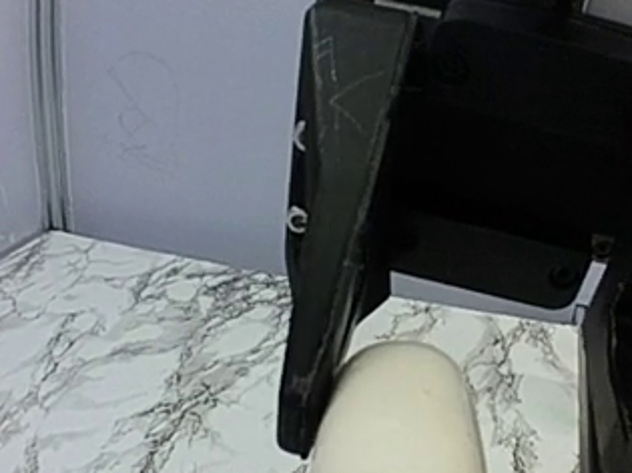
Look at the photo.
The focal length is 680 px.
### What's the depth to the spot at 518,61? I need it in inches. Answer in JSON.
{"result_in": 5.0}

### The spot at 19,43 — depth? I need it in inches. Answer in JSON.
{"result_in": 32.6}

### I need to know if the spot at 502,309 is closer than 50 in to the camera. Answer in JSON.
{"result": true}

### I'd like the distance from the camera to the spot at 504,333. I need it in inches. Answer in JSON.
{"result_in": 27.2}

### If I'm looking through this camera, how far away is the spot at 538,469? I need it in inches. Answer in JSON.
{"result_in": 19.5}

